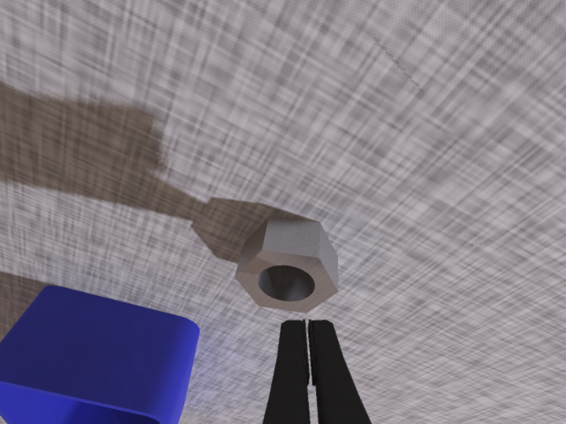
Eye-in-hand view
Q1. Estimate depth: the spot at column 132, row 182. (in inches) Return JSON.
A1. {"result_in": 4.7}

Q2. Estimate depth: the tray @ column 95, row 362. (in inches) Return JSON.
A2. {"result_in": 5.8}

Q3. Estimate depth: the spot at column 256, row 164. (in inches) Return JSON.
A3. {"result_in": 4.2}

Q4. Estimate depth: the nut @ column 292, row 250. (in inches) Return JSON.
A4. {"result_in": 4.3}

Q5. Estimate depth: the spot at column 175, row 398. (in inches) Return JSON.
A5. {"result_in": 6.0}

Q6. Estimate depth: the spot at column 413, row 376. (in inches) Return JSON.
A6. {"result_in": 7.3}

